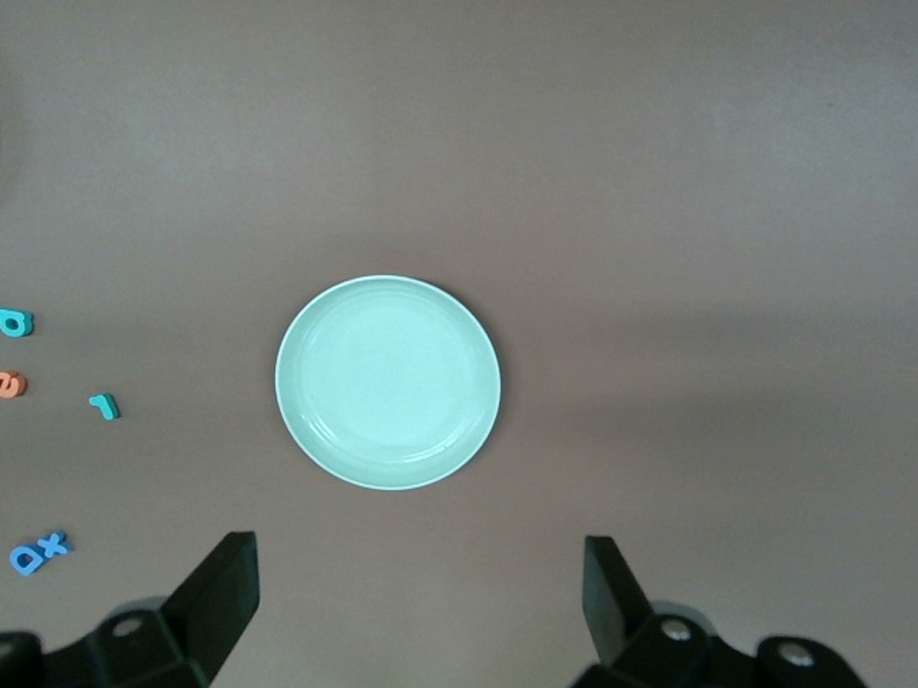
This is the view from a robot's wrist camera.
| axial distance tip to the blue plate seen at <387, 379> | 34.5 centimeters. |
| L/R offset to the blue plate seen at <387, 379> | Left by 5.4 centimeters. |
